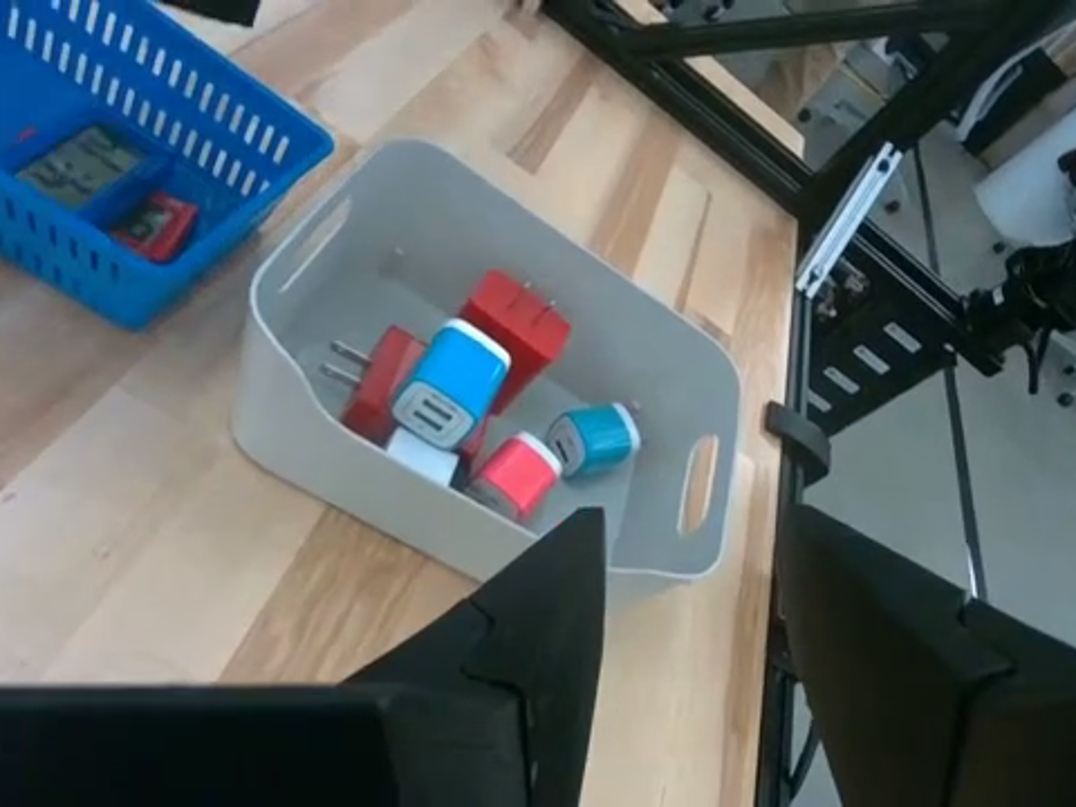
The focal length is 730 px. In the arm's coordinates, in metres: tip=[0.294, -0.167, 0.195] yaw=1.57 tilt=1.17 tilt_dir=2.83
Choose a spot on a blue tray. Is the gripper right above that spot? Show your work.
Blue tray: at (227, 155)
Where the gripper would land: (293, 805)
Gap right in the picture: about -0.115 m
Gap up in the picture: about 0.242 m
Picture right, in the arm's axes = (cos(yaw), sin(yaw)) = (cos(1.57), sin(1.57)) = (0.001, 1.000)
Picture up, in the arm's axes = (-sin(yaw), cos(yaw)) = (-1.000, 0.001)
Move = gap right * picture right + gap up * picture up = -0.115 * (0.001, 1.000) + 0.242 * (-1.000, 0.001) = (-0.242, -0.115) m
Goal = tip + move = (0.294, -0.167) + (-0.242, -0.115) = (0.052, -0.282) m
Length of the move = sqrt((-0.242)^2 + (-0.115)^2) = 0.268 m
Lined up (within 0.02 m)? 0.268 >= 0.02, so no
